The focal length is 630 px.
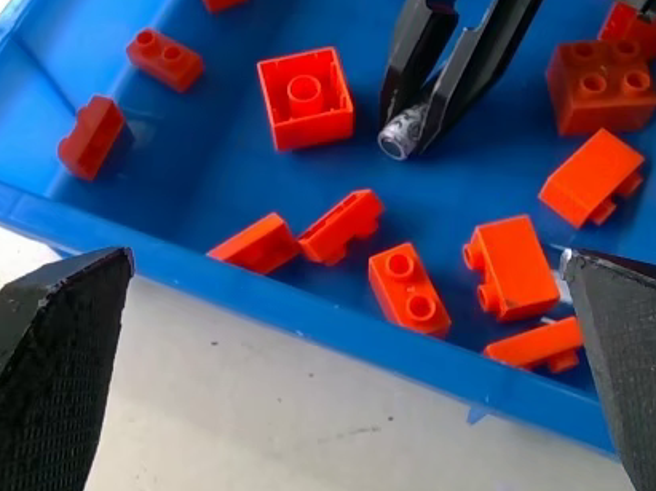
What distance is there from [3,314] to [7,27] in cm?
17.0

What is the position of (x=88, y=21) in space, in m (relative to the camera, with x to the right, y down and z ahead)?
(-0.093, -0.087, 0.234)

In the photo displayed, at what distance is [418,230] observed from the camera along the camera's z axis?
0.742 feet

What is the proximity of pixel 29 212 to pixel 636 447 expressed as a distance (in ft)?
0.559

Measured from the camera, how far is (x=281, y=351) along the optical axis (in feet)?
0.708

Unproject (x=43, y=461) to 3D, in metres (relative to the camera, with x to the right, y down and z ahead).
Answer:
(-0.031, 0.024, 0.068)

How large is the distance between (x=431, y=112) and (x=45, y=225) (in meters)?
0.135

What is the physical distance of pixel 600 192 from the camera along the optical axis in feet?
0.705

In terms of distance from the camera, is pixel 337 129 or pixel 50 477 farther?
pixel 337 129

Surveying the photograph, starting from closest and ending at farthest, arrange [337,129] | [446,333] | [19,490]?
[19,490]
[446,333]
[337,129]

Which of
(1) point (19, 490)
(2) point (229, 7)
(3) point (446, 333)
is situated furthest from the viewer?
(2) point (229, 7)

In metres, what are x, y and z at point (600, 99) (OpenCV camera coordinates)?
(0.097, -0.052, 0.227)

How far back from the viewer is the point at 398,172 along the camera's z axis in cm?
23.6

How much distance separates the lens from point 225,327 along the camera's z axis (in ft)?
0.719

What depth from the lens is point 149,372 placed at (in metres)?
0.213

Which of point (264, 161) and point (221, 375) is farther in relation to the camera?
point (264, 161)

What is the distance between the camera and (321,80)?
0.240 metres

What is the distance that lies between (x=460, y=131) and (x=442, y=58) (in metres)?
0.029

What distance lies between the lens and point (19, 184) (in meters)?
0.226

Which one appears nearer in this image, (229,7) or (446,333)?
(446,333)

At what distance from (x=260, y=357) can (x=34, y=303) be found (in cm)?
14.8

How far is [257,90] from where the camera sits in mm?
254

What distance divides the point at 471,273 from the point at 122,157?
0.459ft
